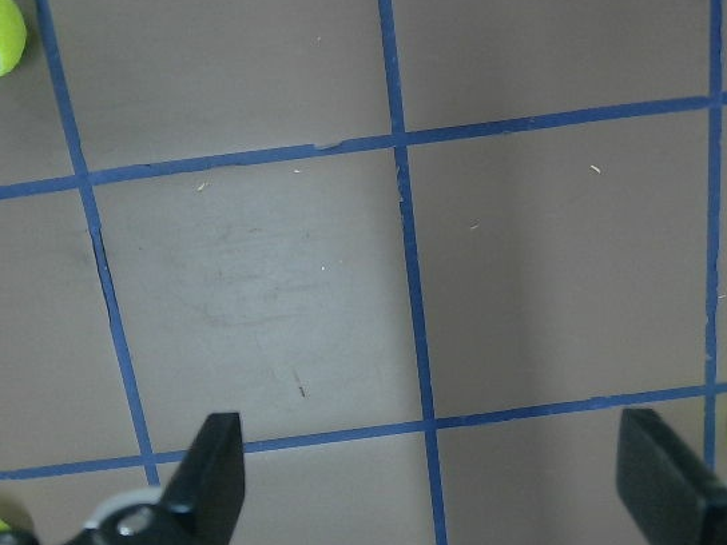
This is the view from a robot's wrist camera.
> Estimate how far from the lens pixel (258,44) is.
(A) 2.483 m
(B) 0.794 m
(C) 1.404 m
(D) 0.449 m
D
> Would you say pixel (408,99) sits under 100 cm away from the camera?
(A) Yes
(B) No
A
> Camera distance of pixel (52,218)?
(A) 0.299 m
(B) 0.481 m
B
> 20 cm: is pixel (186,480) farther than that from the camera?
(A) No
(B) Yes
A
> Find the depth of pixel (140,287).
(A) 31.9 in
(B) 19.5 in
B
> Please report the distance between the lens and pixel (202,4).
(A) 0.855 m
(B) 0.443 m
B
